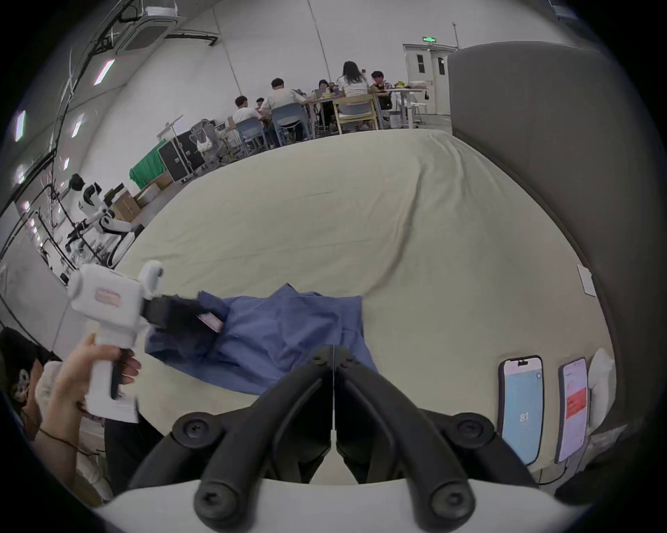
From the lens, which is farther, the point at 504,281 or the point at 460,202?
the point at 460,202

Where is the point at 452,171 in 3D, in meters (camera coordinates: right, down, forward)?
(0.379, -0.303, 0.510)

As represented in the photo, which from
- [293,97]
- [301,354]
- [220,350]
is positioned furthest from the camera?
[293,97]

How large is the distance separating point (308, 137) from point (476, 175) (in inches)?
126.12

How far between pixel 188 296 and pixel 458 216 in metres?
0.65

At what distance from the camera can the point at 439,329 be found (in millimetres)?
241

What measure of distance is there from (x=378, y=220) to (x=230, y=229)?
420 mm

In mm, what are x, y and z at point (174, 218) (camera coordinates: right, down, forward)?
(-818, -251, 788)

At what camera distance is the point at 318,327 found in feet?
0.77

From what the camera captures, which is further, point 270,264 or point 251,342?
point 270,264

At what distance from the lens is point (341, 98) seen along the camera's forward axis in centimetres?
198.1

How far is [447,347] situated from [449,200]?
36.2 cm

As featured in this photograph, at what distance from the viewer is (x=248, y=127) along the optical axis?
102.99 inches

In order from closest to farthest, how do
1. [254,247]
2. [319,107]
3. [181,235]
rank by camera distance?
1. [254,247]
2. [181,235]
3. [319,107]

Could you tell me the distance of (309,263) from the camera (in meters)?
0.37

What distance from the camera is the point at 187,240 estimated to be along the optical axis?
1.872 ft

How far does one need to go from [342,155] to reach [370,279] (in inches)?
26.04

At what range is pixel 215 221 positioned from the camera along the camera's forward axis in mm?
599

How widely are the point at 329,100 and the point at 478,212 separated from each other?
3229 mm

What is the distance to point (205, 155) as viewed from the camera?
2.83m

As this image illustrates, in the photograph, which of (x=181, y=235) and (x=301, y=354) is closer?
(x=301, y=354)

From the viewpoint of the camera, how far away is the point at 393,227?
39.2cm

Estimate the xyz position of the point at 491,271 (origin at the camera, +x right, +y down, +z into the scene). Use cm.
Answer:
(27.5, 0.7, 27.4)
